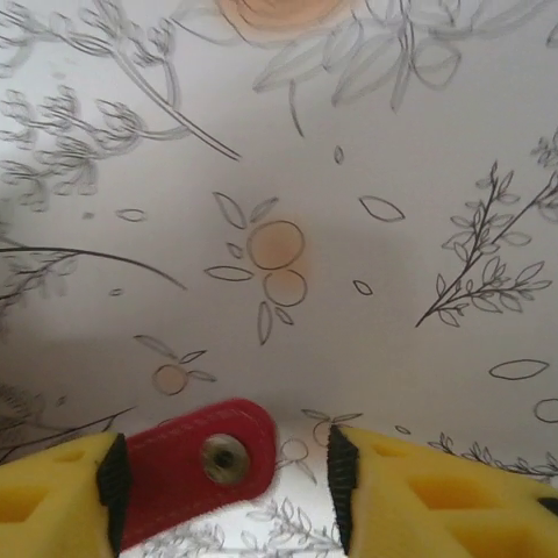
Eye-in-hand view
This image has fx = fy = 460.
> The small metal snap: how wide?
1.0 cm
